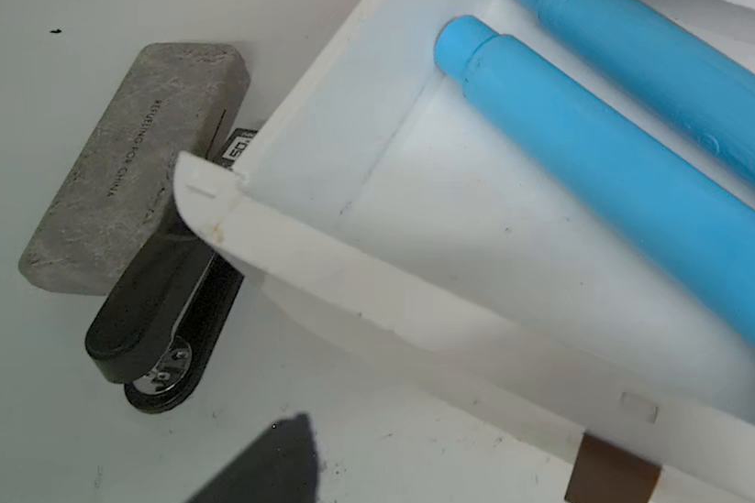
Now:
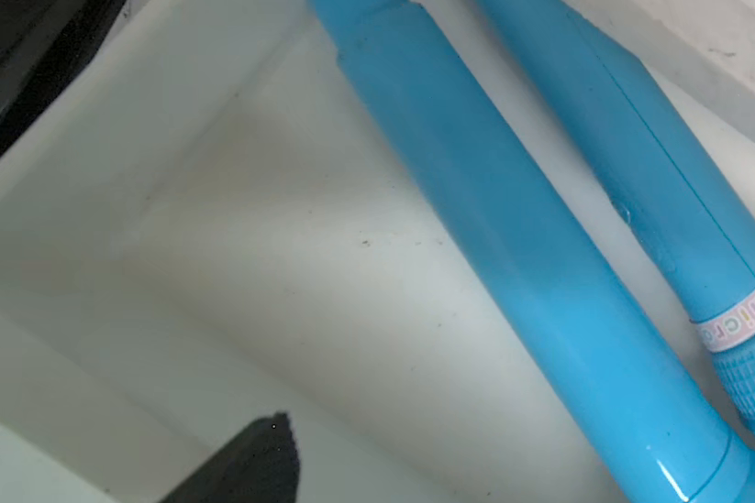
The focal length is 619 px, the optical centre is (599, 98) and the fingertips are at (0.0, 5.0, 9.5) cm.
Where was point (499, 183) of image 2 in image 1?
[602, 137]
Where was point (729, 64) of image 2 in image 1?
out of view
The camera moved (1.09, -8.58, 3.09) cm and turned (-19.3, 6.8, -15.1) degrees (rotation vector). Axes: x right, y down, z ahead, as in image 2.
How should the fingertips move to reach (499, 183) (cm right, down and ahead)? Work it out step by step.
Match in image 1: (602, 137)
Lens distortion: small
With the camera's turn undone = (602, 137) rotated by (19.3, -6.8, 15.1) degrees = (545, -85)
Disparity in y = -85 − 183 = -268 px
Pixels from centre = -85 − 98 = -183 px
Depth = (focal length × move down − pixels from centre × move ahead) / disparity = (619 × (-8.58) − (-183) × 3.09) / (-268) = (-5311.02 − (-565.47)) / (-268) = -4745.55 / (-268) = 17.7 cm
Right of the camera = (x − centre x) × depth / focal length = (499 − 599) × 17.7 / 619 = -2.9 cm
Down from the camera = (y − centre y) × depth / focal length = (183 − 98) × 17.7 / 619 = 2.4 cm
From the fingertips = (right, down, depth) − fingertips = (-2.9, 2.4, 17.7) − (0.0, 5.0, 9.5) = (-2.9, -2.6, 8.2) cm
Between the fingers? no
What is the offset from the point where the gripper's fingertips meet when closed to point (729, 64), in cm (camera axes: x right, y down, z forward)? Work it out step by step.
Match in image 1: out of view, so can't triangulate
Depth ≈ 13.9 cm
Right of the camera = (x − centre x) × depth / focal length = (729 − 599) × 13.9 / 619 = 2.9 cm
Down from the camera = (y − centre y) × depth / focal length = (64 − 98) × 13.9 / 619 = -0.8 cm
From the fingertips = (right, down, depth) − fingertips = (2.9, -0.8, 13.9) − (0.0, 5.0, 9.5) = (2.9, -5.8, 4.4) cm
Between the fingers? no
